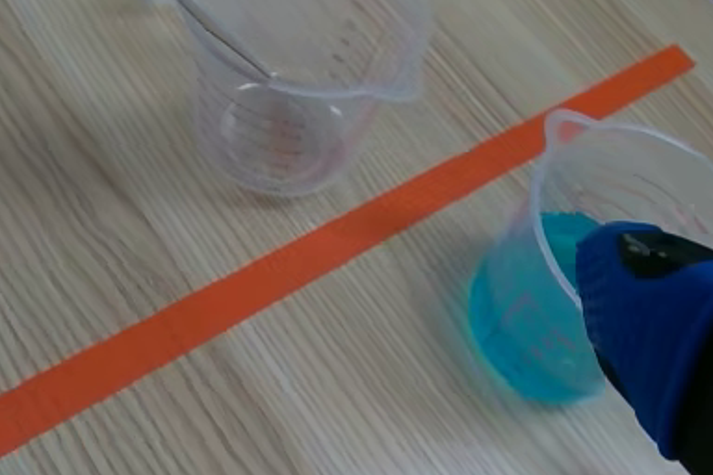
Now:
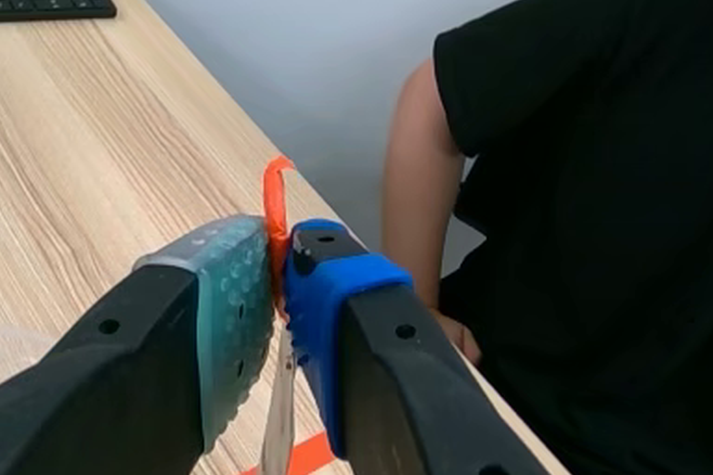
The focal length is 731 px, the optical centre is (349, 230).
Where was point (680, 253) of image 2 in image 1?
out of view
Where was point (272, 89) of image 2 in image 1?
out of view
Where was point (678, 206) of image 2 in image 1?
out of view
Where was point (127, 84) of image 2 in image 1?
out of view
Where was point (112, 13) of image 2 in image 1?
out of view
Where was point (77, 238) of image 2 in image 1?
out of view
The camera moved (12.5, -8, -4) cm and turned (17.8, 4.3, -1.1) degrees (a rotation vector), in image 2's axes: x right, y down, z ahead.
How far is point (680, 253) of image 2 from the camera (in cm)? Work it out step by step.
Same point in image 1: out of view, so can't triangulate
Depth ≈ 60.6 cm
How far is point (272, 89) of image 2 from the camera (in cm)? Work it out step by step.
Same point in image 1: out of view, so can't triangulate
Depth ≈ 92.8 cm
